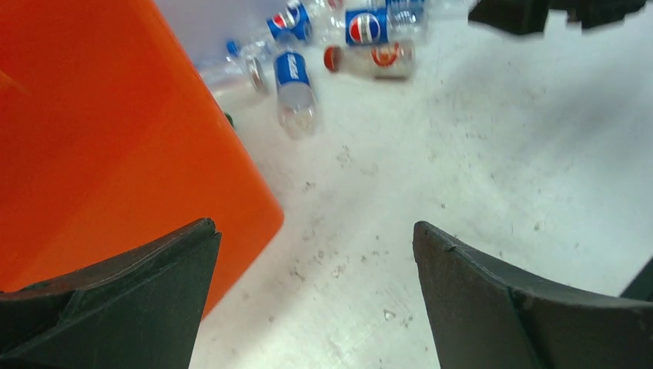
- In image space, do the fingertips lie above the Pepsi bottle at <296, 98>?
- No.
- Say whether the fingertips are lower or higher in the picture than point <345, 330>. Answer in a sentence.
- The fingertips are higher in the picture.
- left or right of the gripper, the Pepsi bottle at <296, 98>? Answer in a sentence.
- Compared with the jaws, the Pepsi bottle at <296, 98> is off to the left.
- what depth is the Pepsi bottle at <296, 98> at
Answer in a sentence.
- In this image, the depth of the Pepsi bottle at <296, 98> is roughly 515 millimeters.
